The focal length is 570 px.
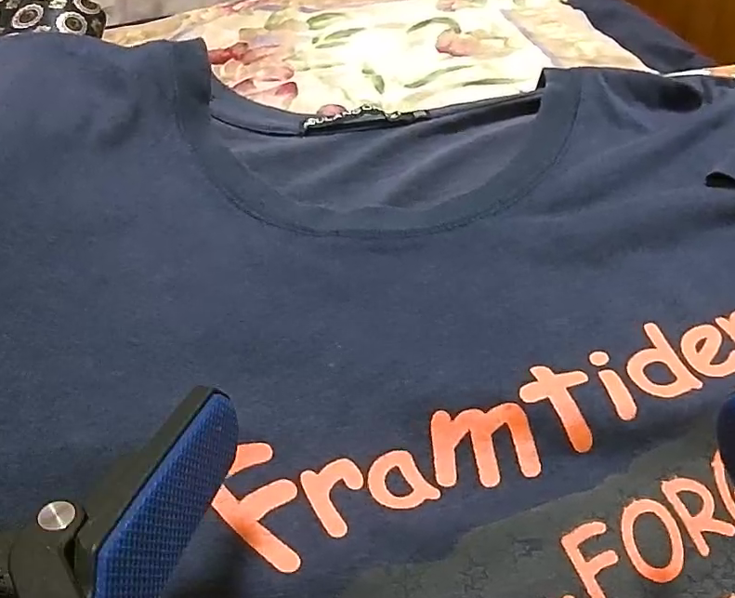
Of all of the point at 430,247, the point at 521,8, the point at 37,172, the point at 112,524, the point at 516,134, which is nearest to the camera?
the point at 112,524

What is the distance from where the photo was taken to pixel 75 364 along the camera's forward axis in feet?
0.48

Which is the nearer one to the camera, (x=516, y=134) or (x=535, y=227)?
(x=535, y=227)

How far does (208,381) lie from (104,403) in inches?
1.23

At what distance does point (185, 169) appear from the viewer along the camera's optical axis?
0.21 m

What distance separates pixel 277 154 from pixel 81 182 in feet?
0.29

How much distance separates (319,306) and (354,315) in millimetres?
12

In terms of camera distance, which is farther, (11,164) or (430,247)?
(430,247)

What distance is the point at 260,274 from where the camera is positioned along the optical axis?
19.0 cm

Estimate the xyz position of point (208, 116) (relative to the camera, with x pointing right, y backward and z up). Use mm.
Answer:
(-69, -228, 74)

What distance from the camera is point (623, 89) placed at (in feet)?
0.83

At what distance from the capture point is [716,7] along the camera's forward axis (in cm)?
123.6

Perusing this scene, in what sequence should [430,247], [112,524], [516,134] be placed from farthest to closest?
[516,134]
[430,247]
[112,524]

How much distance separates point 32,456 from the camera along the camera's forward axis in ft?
0.41

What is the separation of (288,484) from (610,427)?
0.292 feet

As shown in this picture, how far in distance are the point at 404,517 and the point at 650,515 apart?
65 mm

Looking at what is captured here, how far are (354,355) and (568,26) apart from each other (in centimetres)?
101.4

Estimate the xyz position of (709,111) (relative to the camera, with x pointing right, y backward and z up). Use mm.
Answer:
(172, -243, 94)

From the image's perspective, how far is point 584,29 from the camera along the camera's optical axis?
94.5cm

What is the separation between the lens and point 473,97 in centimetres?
77.7

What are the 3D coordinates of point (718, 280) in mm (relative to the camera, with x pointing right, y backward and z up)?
(125, -178, 4)

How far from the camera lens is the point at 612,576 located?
0.12 m

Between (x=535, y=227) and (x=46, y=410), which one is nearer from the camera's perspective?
(x=46, y=410)
